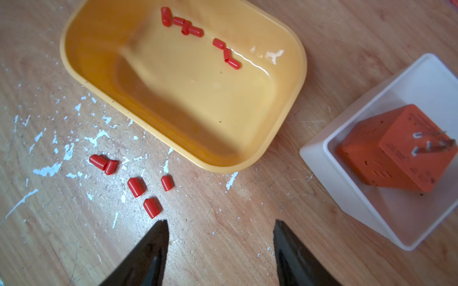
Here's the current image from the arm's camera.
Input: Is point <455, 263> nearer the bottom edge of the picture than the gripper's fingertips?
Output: yes
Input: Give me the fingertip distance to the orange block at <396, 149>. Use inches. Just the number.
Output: 7.0
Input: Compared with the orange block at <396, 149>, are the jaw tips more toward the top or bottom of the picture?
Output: bottom
